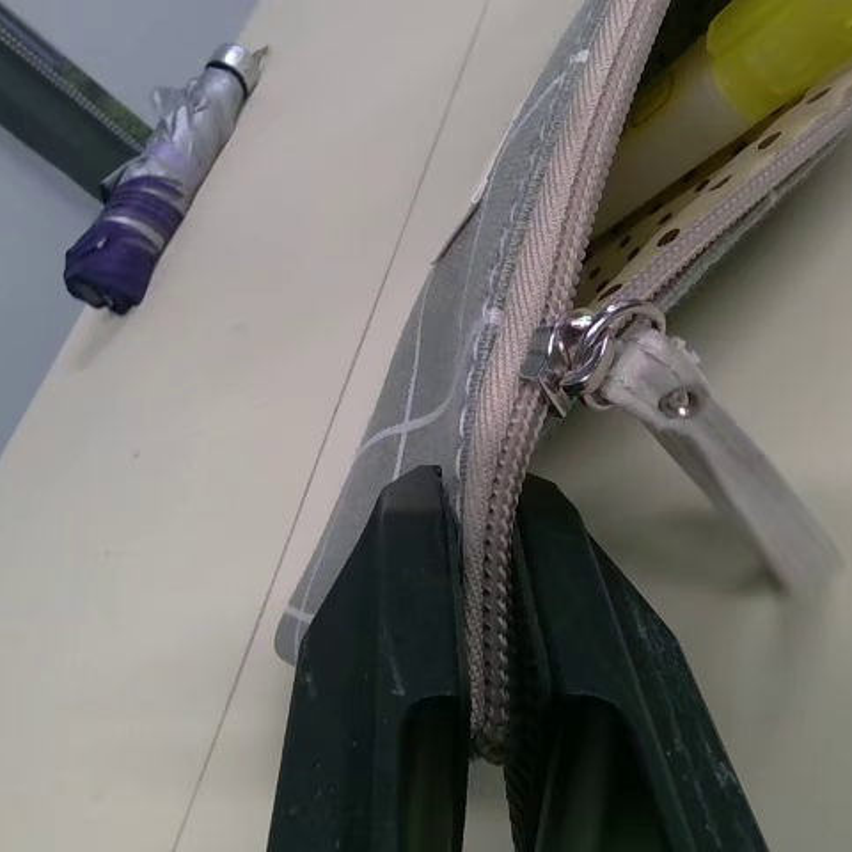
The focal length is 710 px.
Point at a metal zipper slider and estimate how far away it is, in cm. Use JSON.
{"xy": [641, 373], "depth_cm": 7.2}
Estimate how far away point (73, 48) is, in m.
0.83
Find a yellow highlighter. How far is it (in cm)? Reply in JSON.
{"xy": [764, 52], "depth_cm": 12.6}
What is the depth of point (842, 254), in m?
0.15
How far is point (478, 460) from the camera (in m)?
0.07
